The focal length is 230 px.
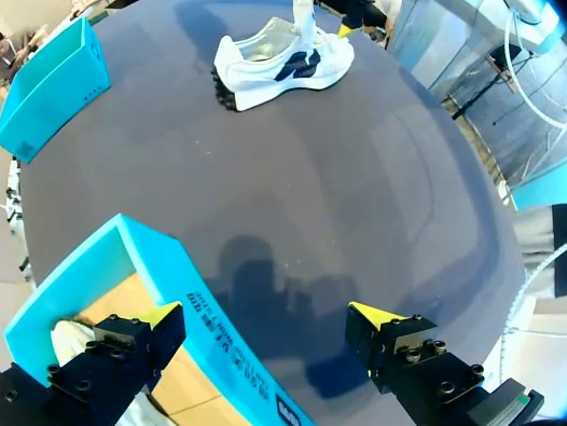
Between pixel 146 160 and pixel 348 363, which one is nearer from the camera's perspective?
pixel 348 363

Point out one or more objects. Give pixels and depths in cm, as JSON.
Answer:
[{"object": "blue box wall", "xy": [178, 291], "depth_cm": 17.3}]

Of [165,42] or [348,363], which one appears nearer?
[348,363]

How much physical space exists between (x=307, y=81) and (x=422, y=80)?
669mm

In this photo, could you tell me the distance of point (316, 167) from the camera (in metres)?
0.334

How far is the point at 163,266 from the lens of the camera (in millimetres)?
176

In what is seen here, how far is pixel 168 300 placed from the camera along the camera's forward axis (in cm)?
14.5

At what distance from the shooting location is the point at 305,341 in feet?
0.880

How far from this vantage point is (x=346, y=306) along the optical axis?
0.939 feet

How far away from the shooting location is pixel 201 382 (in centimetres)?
23.2

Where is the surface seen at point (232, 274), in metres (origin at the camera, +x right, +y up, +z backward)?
(-0.065, -0.079, -0.281)

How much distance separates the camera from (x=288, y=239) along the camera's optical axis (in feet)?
0.988

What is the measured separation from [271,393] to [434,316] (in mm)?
290

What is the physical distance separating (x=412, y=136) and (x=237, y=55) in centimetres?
34.3

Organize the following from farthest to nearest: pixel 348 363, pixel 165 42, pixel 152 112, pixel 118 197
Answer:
pixel 165 42, pixel 152 112, pixel 118 197, pixel 348 363

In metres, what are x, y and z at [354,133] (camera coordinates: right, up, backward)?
(0.122, 0.136, -0.360)

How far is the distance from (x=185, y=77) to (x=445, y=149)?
554 mm

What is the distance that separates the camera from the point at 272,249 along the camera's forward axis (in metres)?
0.296
